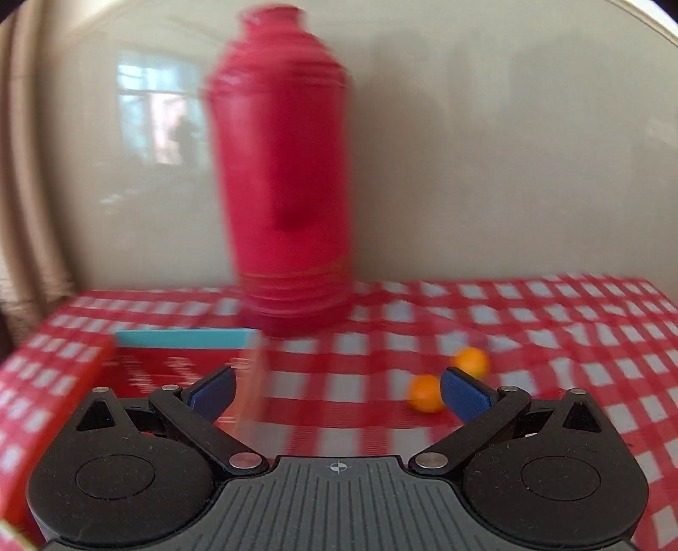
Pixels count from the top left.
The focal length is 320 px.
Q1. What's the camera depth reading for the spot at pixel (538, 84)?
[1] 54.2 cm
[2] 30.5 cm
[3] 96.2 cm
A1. [2] 30.5 cm

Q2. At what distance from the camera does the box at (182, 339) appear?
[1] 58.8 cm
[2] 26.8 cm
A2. [2] 26.8 cm

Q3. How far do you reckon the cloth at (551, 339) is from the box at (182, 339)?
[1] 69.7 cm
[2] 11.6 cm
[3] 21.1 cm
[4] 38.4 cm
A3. [4] 38.4 cm

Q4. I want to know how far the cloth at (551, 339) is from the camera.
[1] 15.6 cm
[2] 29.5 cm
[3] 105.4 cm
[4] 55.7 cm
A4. [2] 29.5 cm

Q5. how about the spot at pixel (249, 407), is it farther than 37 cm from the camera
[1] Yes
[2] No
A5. [2] No

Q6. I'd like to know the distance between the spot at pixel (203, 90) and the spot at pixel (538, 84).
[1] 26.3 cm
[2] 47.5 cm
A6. [2] 47.5 cm

